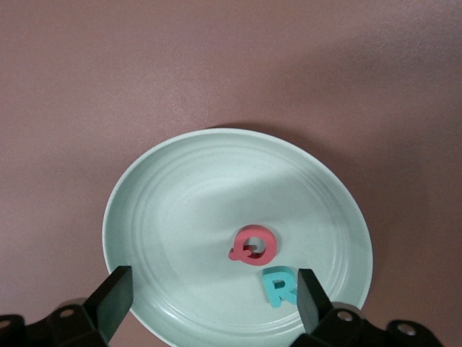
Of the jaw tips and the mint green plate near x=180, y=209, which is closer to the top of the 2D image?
the mint green plate near x=180, y=209
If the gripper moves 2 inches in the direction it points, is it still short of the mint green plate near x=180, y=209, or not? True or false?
true
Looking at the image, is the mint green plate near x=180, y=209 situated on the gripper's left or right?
left
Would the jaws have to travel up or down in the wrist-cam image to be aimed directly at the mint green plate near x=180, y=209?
up
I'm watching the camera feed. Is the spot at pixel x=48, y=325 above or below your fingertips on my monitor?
below
